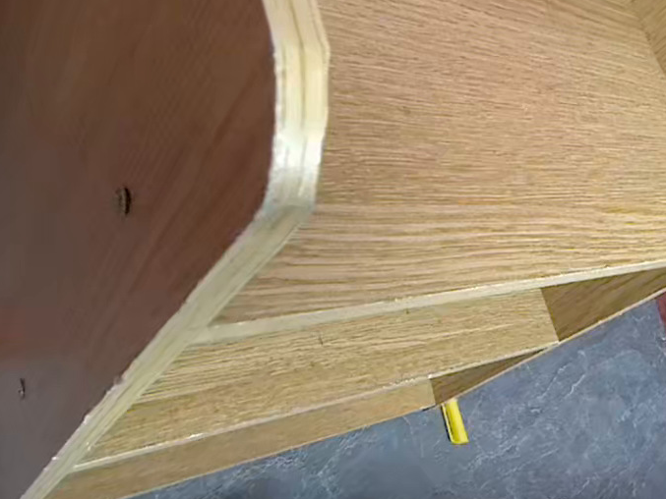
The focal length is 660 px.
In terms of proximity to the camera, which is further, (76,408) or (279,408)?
(279,408)

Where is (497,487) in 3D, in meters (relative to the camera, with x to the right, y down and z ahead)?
(0.150, 0.199, 0.590)

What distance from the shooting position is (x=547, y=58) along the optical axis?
0.307 m

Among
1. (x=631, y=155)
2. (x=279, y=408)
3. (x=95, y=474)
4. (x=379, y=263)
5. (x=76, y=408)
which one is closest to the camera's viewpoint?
(x=379, y=263)

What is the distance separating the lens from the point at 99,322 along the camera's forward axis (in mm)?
209

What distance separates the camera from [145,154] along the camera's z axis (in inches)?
6.72

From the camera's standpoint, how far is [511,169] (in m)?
0.259

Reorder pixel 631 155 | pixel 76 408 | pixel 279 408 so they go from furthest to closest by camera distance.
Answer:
pixel 279 408 > pixel 631 155 > pixel 76 408

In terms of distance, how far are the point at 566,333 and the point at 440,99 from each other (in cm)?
25.4

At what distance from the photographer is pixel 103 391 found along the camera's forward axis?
20.9 centimetres

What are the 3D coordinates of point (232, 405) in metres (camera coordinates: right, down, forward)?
(-0.041, 0.066, 0.333)

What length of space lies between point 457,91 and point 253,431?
30.8cm

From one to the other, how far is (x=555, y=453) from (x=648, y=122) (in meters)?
0.398

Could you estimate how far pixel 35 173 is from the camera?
274 mm

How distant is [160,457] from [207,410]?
0.151 metres

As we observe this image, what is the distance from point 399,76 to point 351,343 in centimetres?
16.6

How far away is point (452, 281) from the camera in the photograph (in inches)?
8.67

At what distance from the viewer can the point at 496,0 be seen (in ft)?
0.996

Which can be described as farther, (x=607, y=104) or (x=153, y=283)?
(x=607, y=104)

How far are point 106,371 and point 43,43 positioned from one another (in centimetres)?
11.6

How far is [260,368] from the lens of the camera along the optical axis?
0.346m

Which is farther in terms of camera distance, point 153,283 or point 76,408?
point 76,408

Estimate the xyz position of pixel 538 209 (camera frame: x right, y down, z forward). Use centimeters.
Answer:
(8.4, -1.5, 25.7)
